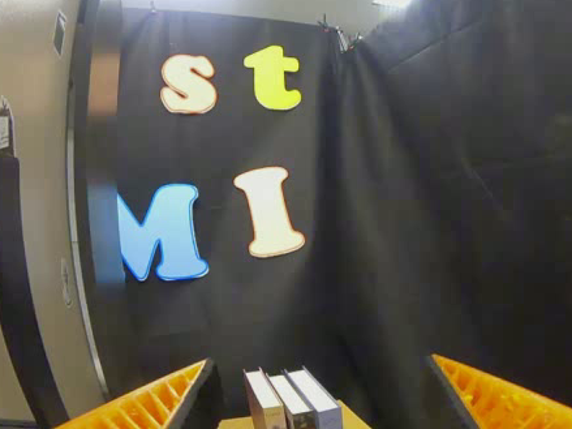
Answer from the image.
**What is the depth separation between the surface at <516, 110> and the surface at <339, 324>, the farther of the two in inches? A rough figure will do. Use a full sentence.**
The distance from the camera to the surface at <339, 324> exceeds that to the surface at <516, 110> by 18 inches.

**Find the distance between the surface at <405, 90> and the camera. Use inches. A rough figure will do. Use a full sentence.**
Seen from the camera, the surface at <405, 90> lies at a depth of 42 inches.

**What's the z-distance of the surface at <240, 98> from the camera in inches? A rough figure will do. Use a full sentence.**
The surface at <240, 98> sits 49 inches from the camera.

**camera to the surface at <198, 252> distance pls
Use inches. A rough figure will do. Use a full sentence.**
The estimated depth of the surface at <198, 252> from the camera is 44 inches.

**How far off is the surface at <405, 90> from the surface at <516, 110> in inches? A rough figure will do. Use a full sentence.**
The real-world distance between the surface at <516, 110> and the surface at <405, 90> is approximately 16 inches.

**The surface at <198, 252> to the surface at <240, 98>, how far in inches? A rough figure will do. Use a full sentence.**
The distance of the surface at <198, 252> from the surface at <240, 98> is about 22 inches.

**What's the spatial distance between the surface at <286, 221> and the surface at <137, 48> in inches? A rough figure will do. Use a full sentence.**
The surface at <286, 221> and the surface at <137, 48> are 31 inches apart.

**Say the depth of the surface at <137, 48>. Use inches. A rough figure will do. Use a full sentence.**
Relative to the camera, the surface at <137, 48> sits at a depth of 46 inches.

